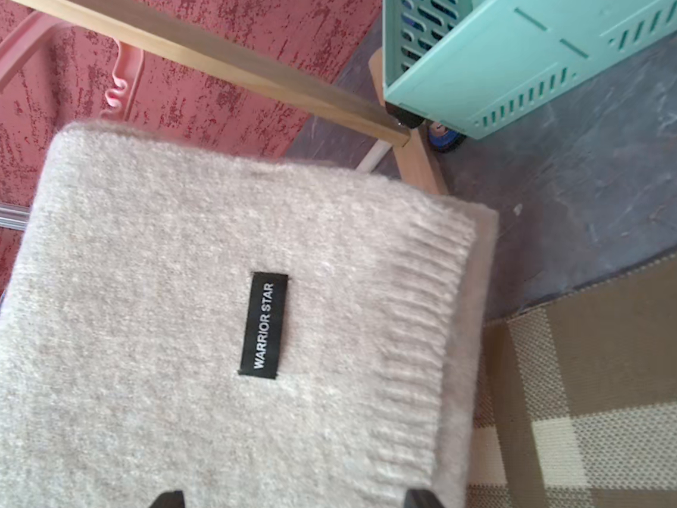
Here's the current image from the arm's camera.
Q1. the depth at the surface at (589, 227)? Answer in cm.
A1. 24.1 cm

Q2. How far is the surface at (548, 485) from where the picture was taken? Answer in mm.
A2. 219 mm

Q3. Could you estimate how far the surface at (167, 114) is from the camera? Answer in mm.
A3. 582 mm

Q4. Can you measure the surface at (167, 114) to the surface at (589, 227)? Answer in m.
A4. 0.549 m

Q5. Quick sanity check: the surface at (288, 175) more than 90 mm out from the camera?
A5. yep

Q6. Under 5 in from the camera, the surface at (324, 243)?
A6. nope

